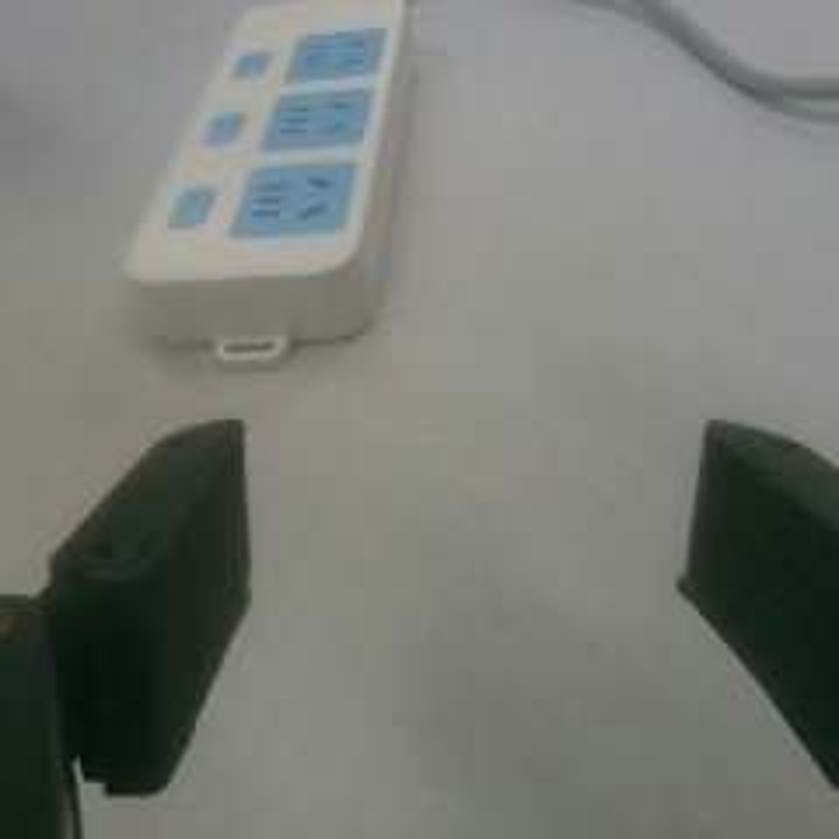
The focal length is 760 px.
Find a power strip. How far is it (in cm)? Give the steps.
Location: (274, 173)
Edge pixels: (175, 159), (389, 196)
Size in pixels = sqrt((389 - 175)^2 + (196 - 159)^2) = 217 px
Real size ≈ 7.3 cm
Depth = focal length * real size / size in pixels = 760 * 7.3 / 217 = 25.6 cm
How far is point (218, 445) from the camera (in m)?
0.09
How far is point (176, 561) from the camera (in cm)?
7.3
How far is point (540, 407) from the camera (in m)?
0.20
